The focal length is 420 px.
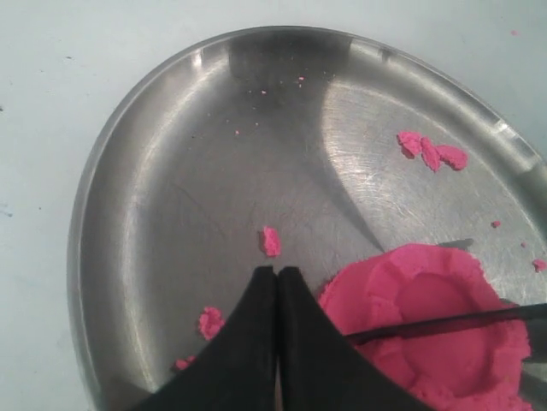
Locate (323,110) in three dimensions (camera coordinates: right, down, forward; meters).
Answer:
(0.028, -0.041, 0.227)

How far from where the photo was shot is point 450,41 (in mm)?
329

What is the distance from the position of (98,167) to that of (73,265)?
3.5 centimetres

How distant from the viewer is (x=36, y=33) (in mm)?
203

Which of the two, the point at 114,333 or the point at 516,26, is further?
the point at 516,26

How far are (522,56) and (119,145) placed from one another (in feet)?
1.13

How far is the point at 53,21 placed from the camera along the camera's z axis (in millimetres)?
211

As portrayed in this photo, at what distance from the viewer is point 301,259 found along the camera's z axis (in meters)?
0.18

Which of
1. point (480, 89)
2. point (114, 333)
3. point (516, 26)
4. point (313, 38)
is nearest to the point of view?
point (114, 333)

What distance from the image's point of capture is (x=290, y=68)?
0.749 feet

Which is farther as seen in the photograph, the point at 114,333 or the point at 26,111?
the point at 26,111

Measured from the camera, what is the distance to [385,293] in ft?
0.47

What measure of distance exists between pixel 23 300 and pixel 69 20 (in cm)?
14.5

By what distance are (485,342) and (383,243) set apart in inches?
2.33

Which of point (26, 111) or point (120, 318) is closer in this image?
point (120, 318)

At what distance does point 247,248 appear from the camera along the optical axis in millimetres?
172

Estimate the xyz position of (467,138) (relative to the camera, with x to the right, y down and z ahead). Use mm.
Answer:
(117, -29, 252)

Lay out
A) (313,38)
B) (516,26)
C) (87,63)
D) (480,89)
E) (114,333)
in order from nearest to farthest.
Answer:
1. (114,333)
2. (87,63)
3. (313,38)
4. (480,89)
5. (516,26)

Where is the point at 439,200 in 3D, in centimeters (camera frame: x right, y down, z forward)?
(8.8, 0.7, 22.2)

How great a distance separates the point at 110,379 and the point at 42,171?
8.7 cm

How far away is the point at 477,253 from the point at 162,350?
0.514 feet

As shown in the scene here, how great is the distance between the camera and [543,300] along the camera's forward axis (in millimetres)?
204

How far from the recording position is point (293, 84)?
0.740 feet
